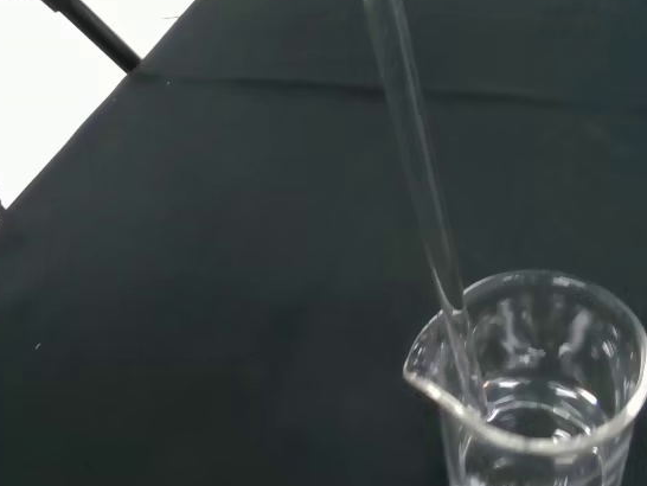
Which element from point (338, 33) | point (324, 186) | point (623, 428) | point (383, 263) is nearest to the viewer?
point (623, 428)

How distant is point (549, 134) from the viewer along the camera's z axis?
1.433 feet

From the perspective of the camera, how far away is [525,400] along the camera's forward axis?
11.32 inches

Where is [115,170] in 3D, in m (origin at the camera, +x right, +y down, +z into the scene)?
(-0.143, -0.050, 0.498)

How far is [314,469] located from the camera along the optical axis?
1.046 ft

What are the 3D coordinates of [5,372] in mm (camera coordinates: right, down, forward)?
(-173, 71, 393)

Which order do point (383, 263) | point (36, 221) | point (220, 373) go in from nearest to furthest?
1. point (220, 373)
2. point (383, 263)
3. point (36, 221)

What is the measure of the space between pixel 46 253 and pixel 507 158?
28.8 centimetres

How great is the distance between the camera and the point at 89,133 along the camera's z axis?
0.535 metres

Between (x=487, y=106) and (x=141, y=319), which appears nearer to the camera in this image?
(x=141, y=319)

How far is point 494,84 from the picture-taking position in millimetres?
480

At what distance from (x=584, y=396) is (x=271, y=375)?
0.491 ft

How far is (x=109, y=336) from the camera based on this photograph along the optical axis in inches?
15.60

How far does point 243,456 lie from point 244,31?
0.377 meters

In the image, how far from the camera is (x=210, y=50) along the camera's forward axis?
0.581m

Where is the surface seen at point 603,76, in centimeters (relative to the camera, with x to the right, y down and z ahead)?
(17.6, -10.5, 46.3)

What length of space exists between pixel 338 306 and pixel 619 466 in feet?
0.558

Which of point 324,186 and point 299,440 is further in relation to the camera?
point 324,186

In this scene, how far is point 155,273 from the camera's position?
0.422 meters

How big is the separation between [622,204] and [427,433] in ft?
0.550

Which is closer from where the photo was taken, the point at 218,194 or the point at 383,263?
the point at 383,263

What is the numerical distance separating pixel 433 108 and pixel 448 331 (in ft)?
0.840

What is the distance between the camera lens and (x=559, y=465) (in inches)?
8.48
